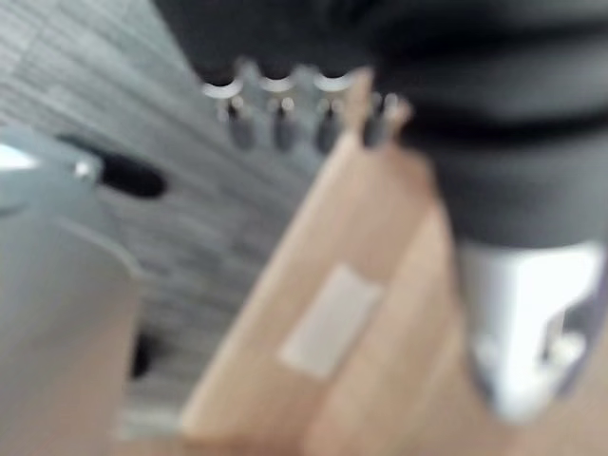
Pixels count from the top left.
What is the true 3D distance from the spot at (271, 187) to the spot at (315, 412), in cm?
Around 55 cm.
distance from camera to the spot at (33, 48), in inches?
Its depth is about 15 in.
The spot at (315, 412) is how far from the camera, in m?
It's 0.73 m away.
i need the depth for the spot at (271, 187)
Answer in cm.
Around 58 cm.
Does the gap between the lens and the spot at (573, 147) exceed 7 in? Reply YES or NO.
NO
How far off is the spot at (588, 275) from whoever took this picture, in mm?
Roughly 119 mm from the viewpoint.
